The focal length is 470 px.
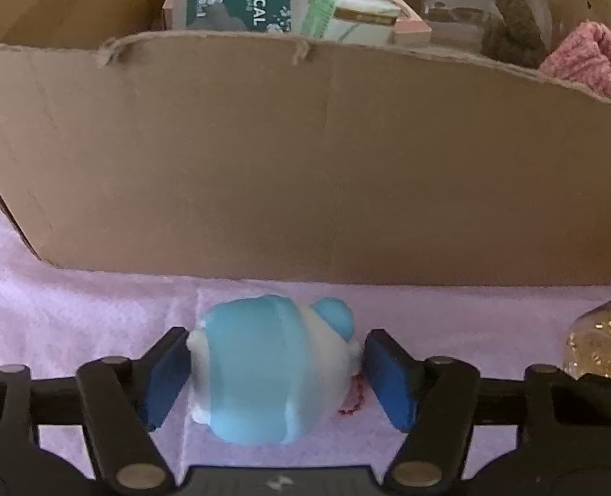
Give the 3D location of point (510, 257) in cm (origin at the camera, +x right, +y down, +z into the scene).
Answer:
(7.3, 0.4, 15.7)

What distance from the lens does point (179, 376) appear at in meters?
0.120

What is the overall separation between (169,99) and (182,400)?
9.8cm

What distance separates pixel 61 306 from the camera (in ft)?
0.535

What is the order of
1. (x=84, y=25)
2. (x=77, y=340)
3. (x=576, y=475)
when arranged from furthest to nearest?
(x=84, y=25), (x=77, y=340), (x=576, y=475)

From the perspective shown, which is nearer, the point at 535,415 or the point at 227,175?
the point at 535,415

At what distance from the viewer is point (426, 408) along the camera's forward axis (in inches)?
3.23

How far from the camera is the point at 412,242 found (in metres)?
0.149

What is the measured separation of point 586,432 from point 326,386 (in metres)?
0.069

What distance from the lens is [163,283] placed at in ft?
0.565

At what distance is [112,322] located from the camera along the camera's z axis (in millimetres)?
162

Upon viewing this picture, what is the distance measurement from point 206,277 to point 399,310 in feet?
0.240

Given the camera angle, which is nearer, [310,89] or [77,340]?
[310,89]

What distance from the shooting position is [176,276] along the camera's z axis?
0.570 ft

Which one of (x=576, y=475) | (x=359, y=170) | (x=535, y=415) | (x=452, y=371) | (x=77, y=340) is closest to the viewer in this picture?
(x=576, y=475)

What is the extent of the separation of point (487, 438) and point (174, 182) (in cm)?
13.1

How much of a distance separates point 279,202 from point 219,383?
53 millimetres

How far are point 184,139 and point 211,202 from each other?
2.6cm

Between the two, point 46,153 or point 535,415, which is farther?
point 46,153

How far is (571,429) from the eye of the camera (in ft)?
0.222

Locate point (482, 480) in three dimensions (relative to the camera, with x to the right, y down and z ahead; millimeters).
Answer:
(26, 33, 58)

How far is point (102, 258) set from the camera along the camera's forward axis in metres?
0.164

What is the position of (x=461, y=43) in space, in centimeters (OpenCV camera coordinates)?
(9.9, -12.6, 26.2)
